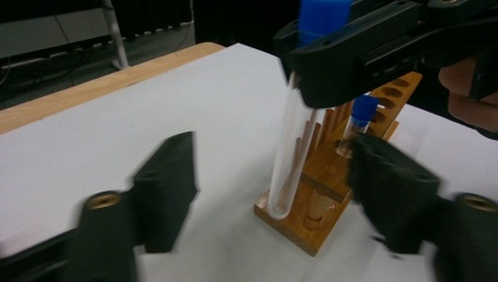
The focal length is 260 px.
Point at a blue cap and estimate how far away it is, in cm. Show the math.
Location: (365, 102)
Opposite edges: (353, 107), (374, 114)
Span in pixels = √((374 − 353)² + (114 − 107)²) = 22 px
Actual span ≈ 1.5 cm
Distance from the camera = focal length × actual span ÷ span in pixels = 260 × 1.5 ÷ 22 = 17.7 cm
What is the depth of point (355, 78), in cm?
8.5
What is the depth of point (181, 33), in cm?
232.9
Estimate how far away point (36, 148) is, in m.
0.295
